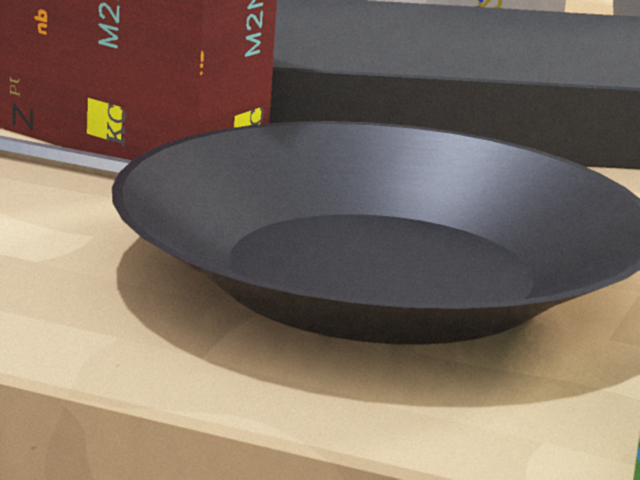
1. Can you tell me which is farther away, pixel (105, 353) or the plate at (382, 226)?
the plate at (382, 226)
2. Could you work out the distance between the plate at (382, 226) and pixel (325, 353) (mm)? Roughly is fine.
90 millimetres
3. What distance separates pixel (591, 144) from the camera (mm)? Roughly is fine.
655 millimetres
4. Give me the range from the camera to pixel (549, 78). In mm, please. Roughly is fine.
652 millimetres
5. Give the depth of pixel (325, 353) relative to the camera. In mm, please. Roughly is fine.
494 millimetres
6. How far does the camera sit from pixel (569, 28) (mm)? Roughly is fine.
722 millimetres
